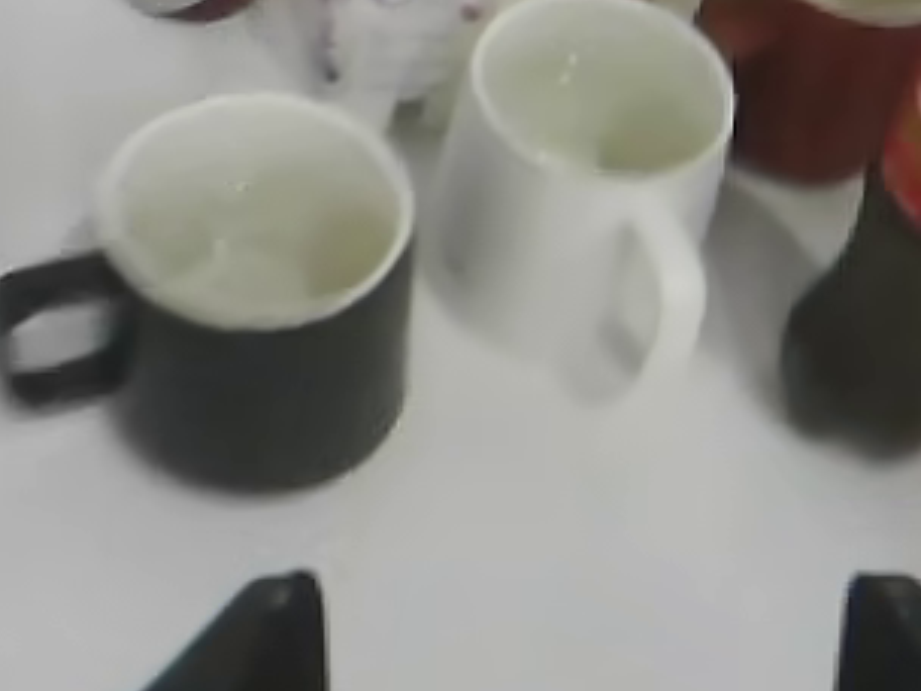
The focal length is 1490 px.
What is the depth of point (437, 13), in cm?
48.0
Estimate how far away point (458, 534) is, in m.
0.438
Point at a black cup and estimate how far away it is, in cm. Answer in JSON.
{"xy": [246, 274], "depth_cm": 47.1}
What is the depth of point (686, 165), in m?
0.424
